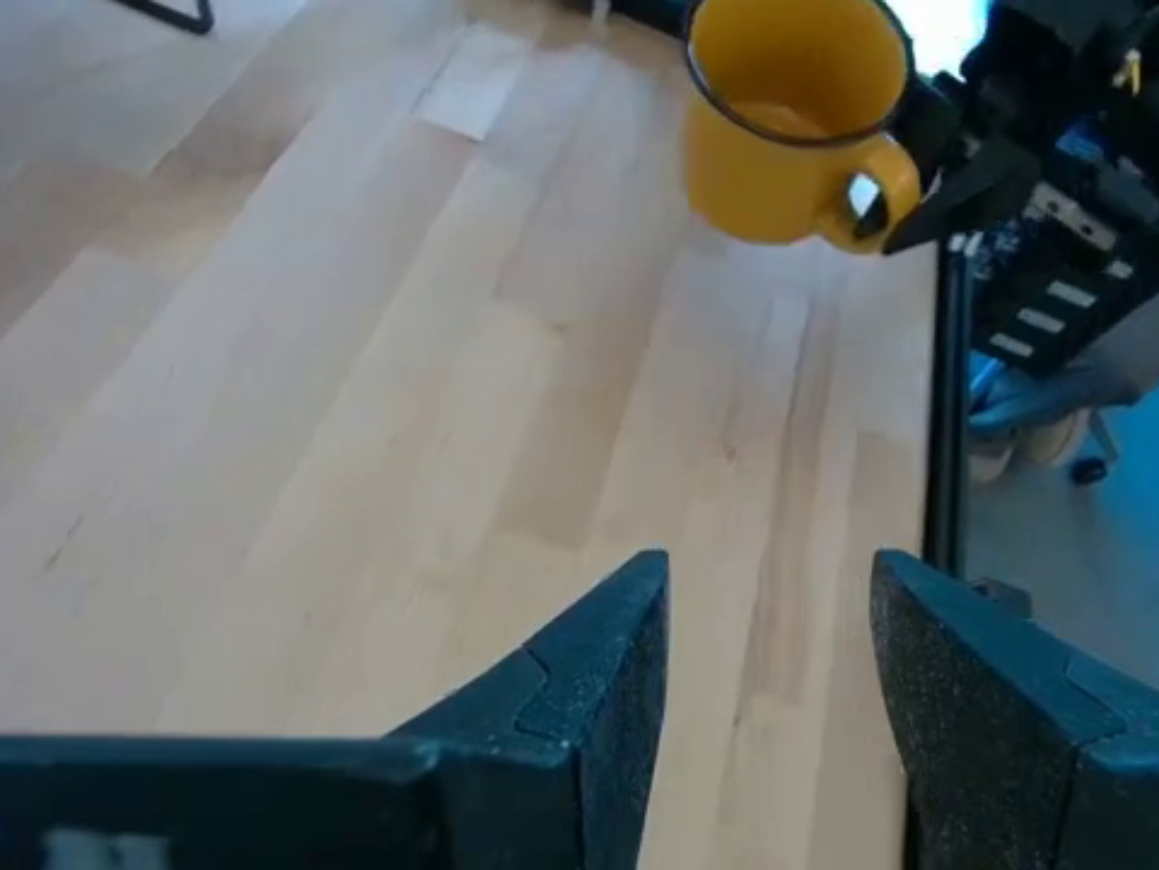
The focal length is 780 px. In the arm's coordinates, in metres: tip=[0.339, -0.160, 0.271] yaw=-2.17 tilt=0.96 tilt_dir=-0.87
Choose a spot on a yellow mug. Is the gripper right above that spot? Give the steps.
Yellow mug: pixel (798, 61)
Going straight down, the gripper lands at: (488, 818)
Error right in the picture ≈ 0.087 m
Error up in the picture ≈ 0.340 m
Picture right, in the arm's axes = (cos(yaw), sin(yaw)) = (cos(-2.17), sin(-2.17)) = (-0.564, -0.826)
Picture up, in the arm's axes = (-sin(yaw), cos(yaw)) = (0.826, -0.564)
Move = error right × picture right + error up × picture up = 0.087 × (-0.564, -0.826) + 0.340 × (0.826, -0.564) = (0.232, -0.264) m
Target = tip + move = (0.339, -0.160) + (0.232, -0.264) = (0.571, -0.424) m
Length of the move = √(0.232² + (-0.264)²) = 0.351 m
Lined up (within 0.02 m)? 0.351 ≥ 0.02, so no
